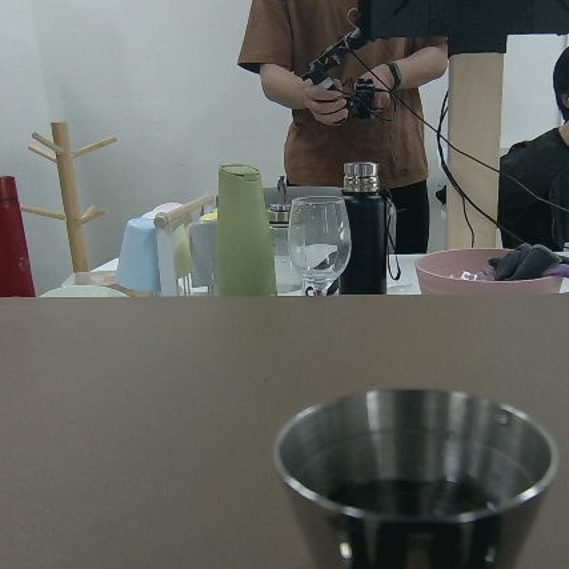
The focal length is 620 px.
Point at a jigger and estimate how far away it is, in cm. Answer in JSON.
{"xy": [416, 485], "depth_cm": 20.4}
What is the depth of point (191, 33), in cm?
232.0
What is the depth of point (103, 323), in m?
0.593
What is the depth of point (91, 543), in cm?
28.4
